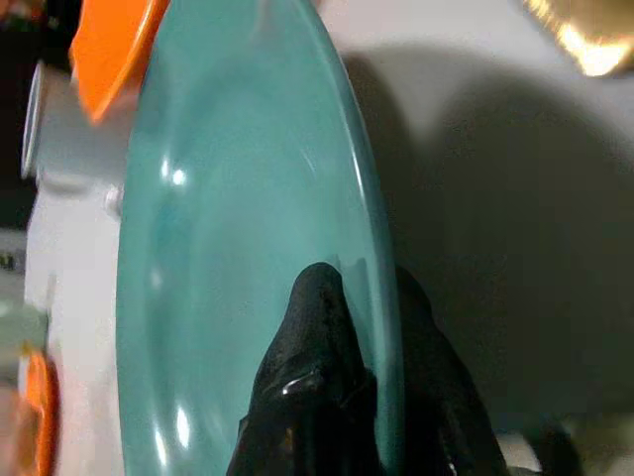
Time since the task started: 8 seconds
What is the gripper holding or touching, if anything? The gripper is holding the rim of a plate.
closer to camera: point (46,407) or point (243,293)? point (243,293)
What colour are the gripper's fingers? The gripper's fingers are black.
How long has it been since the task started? It has been 8 seconds since the task started.
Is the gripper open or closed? Closed on an object
